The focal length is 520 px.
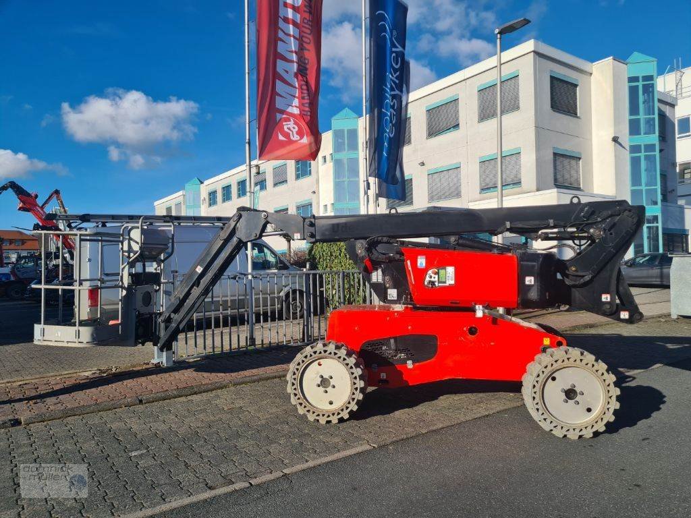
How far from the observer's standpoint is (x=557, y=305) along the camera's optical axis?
5688 millimetres

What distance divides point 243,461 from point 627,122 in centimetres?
2989

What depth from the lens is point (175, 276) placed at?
27.0 feet

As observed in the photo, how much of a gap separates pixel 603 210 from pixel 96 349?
874 cm

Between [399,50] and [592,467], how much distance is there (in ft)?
39.5

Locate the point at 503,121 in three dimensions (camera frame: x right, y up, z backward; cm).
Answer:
(820, 712, -2673)

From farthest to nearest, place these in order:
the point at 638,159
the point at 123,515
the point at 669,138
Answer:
the point at 669,138 > the point at 638,159 > the point at 123,515

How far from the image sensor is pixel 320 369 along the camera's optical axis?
17.7 feet

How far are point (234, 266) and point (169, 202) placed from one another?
57.1 metres

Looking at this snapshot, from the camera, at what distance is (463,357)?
5.46 meters

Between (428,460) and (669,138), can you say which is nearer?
(428,460)

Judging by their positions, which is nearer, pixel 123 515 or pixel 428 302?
pixel 123 515

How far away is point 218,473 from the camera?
4191 millimetres

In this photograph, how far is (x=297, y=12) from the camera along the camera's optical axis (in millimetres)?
11930

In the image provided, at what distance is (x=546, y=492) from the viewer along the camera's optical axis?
12.3ft

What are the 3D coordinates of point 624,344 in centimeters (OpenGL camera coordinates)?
(514, -159, -950)

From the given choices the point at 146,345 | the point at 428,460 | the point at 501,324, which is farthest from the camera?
the point at 146,345

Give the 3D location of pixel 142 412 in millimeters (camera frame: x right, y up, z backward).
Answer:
(-2320, -1750, -5879)

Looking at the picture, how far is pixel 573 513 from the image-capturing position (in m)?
3.46

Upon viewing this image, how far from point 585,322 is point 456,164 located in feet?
60.1

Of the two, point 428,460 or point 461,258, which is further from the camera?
point 461,258

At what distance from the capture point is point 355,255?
6051 millimetres

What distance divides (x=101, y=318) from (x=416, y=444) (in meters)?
5.68
